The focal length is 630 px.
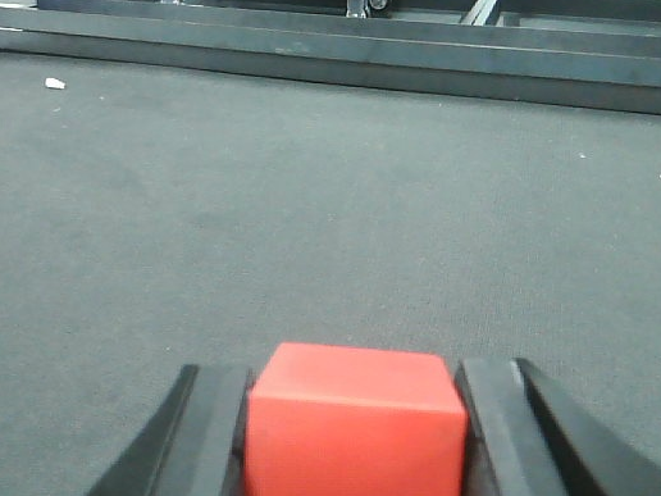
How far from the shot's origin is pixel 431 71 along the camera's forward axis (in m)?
0.95

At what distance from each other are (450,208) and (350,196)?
0.364 feet

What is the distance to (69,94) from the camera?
0.99m

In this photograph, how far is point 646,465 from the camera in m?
0.08

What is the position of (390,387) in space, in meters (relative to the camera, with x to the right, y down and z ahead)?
(0.010, 0.022, 0.102)

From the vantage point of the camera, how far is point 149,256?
23.90 inches

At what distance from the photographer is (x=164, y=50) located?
42.58 inches

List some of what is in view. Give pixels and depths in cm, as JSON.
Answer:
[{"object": "dark mat", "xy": [320, 226], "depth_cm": 64.9}, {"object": "magnetic block", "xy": [355, 458], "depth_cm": 9.6}]

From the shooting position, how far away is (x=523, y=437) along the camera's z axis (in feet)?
0.30

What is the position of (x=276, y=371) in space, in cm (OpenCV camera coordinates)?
(-0.9, 2.1, 10.8)

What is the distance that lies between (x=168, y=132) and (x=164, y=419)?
81.1 centimetres

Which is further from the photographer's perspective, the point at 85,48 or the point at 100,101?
the point at 85,48

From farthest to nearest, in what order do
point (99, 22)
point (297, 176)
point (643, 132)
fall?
point (99, 22)
point (643, 132)
point (297, 176)

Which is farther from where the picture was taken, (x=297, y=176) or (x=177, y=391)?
(x=297, y=176)

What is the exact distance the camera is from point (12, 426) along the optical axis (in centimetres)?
43.4

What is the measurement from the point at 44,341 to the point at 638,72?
31.48 inches

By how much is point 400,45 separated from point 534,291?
53.0 centimetres

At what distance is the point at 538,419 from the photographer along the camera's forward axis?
0.307 ft
